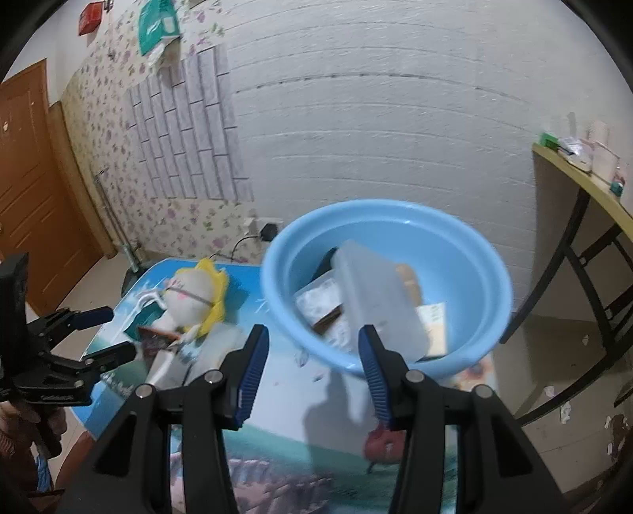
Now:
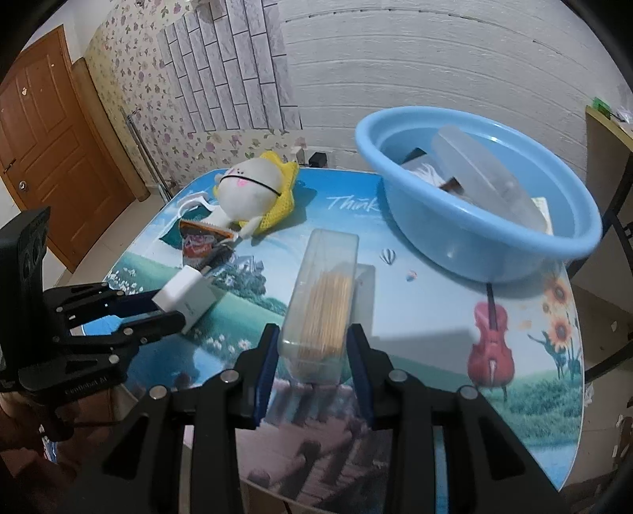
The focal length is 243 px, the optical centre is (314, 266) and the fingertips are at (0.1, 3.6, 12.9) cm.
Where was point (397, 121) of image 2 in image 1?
[311, 229]
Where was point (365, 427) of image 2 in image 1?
[279, 489]
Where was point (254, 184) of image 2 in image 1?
[191, 298]
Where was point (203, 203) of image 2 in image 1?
[157, 300]
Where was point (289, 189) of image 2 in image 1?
[221, 301]
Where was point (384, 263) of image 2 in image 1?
[295, 366]
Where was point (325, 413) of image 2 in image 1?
[251, 479]
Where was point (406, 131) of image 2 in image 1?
[320, 235]
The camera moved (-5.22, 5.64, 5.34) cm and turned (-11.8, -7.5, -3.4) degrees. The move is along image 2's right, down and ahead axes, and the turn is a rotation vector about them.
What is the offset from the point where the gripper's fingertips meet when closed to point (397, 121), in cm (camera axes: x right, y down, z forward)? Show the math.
In image 1: (311, 229)
Lens distortion: too large to triangulate
Estimated depth ≈ 23.0 cm
Right of the camera ≈ 9.5 cm
Down from the camera ≈ -16.6 cm
Offset = (right, down, depth) - fingertips = (9.5, -16.6, 23.0) - (0.1, 3.6, 12.9) = (9.4, -20.2, 10.1) cm
Would the fingertips close on that exact spot? no
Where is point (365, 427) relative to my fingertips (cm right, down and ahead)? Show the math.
In image 1: (279, 489)
Lens distortion: too large to triangulate
Estimated depth ≈ 12.8 cm
Right of the camera ≈ 3.3 cm
Down from the camera ≈ 10.2 cm
Offset = (right, down, depth) - fingertips = (3.3, 10.2, 12.8) - (0.1, 3.6, 12.9) = (3.2, 6.6, -0.1) cm
Would the fingertips close on that exact spot? no
